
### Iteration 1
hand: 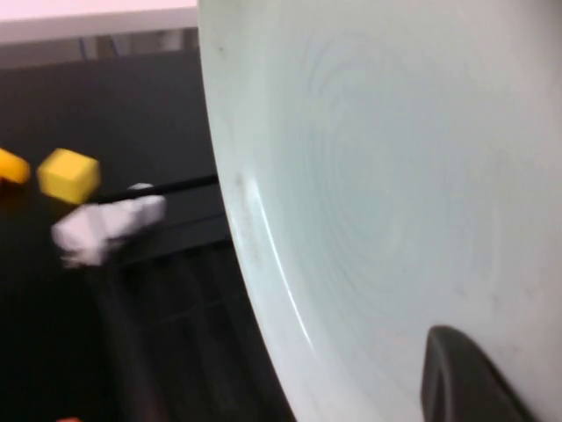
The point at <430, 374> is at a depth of 111 millimeters.
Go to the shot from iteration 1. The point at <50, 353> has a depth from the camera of 439 millimeters.

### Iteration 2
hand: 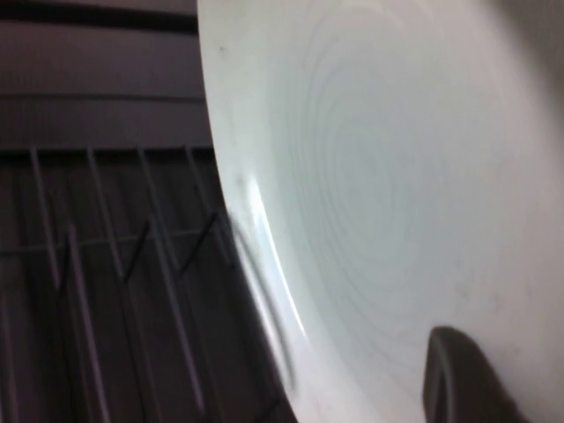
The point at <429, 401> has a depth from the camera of 112 millimeters.
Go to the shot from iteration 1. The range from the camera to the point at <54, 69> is 657 millimeters.
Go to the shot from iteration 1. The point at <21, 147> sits 570 millimeters from the camera.

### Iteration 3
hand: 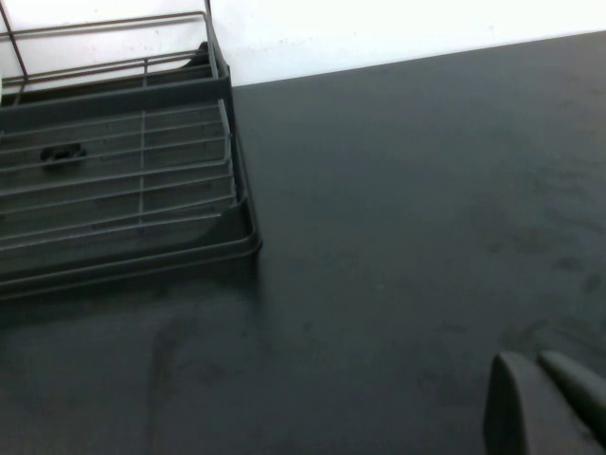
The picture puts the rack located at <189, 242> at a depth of 414 millimeters.
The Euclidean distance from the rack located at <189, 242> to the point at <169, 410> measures 129 millimeters.
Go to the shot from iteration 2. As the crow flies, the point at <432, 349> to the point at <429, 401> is 11 millimeters.
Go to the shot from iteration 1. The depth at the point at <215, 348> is 471 millimeters.
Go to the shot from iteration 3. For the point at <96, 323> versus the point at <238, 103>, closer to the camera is the point at <96, 323>.
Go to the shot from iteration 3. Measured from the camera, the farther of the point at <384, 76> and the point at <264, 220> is the point at <384, 76>.
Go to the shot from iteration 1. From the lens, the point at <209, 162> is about 612 millimeters away.
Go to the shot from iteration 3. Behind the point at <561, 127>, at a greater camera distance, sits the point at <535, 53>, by 123 millimeters.
